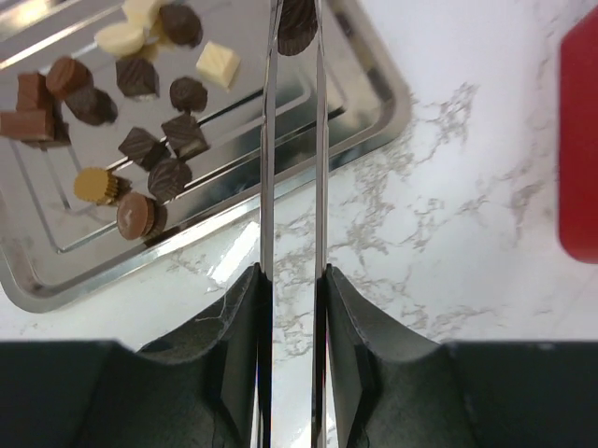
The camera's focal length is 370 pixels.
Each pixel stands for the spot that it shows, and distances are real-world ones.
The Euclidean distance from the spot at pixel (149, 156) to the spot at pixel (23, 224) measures 12.3 cm.
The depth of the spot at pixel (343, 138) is 28.5 cm.
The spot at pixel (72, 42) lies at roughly 31.1 cm from the camera.
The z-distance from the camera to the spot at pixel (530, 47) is 28.2 cm.
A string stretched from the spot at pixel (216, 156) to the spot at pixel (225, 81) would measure 6.0 cm.
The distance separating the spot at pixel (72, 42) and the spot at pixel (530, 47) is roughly 37.7 cm.
